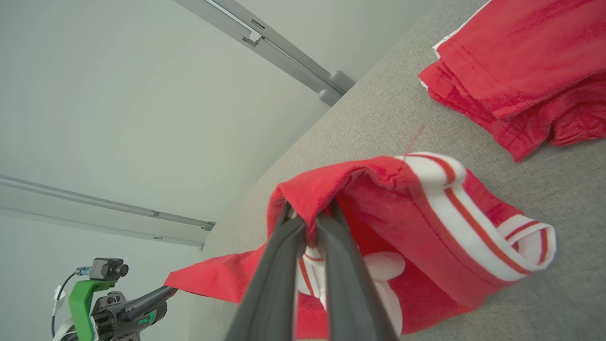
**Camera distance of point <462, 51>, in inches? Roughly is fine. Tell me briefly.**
Seen from the camera, point <462, 51> lies at a depth of 7in.

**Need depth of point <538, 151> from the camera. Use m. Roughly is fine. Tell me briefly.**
The distance between the lens and point <538, 151> is 0.16m.

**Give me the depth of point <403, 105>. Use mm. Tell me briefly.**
The distance from the camera to point <403, 105> is 266mm.

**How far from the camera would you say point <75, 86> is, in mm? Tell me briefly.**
Point <75, 86> is at a depth of 595mm.

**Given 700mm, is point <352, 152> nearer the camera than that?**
yes

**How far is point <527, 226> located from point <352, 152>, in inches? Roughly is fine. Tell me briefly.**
Taking depth into account, point <527, 226> and point <352, 152> are 7in apart.

